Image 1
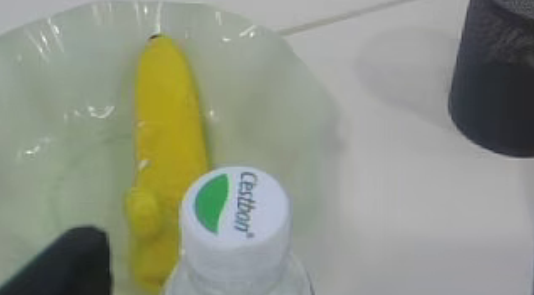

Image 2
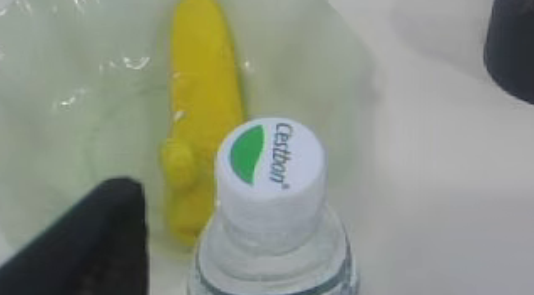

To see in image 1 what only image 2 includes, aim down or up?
down

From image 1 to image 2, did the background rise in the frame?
yes

